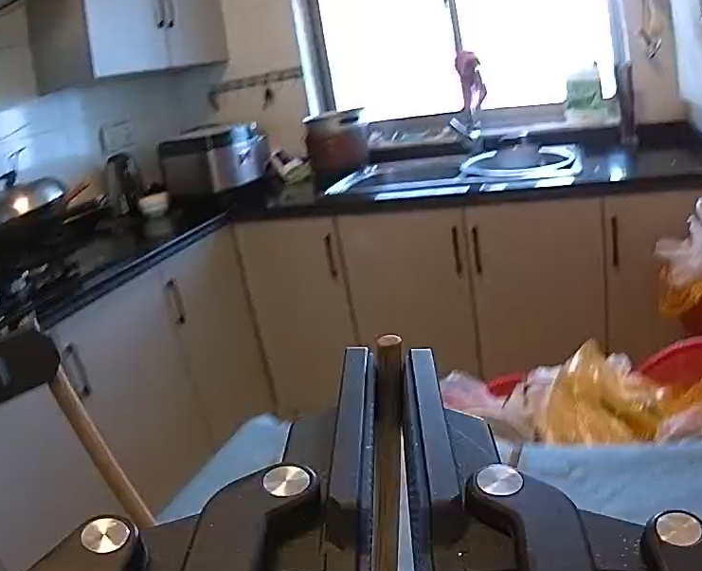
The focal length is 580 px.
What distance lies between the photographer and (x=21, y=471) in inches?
40.84

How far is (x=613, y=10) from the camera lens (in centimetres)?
162.0

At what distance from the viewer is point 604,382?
869mm

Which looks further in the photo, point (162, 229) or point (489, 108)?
point (489, 108)

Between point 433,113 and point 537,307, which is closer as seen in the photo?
point 537,307

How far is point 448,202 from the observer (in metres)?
1.500

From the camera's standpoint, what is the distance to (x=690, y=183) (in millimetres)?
1243

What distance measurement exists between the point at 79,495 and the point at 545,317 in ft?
4.161

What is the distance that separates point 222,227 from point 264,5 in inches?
36.72

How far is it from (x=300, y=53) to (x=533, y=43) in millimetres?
862

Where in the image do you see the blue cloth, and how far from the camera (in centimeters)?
(655, 485), 51.0 centimeters

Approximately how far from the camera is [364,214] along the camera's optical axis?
1.602m

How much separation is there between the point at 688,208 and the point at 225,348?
1364mm

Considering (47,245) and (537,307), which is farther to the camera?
(537,307)

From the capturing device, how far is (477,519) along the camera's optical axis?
3.03 inches

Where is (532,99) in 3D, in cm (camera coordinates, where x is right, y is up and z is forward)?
(64.5, 65.1, 191.4)

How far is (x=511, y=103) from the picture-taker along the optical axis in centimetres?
195.3

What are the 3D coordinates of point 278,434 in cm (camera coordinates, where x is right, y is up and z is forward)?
(-9.4, -19.2, 72.7)
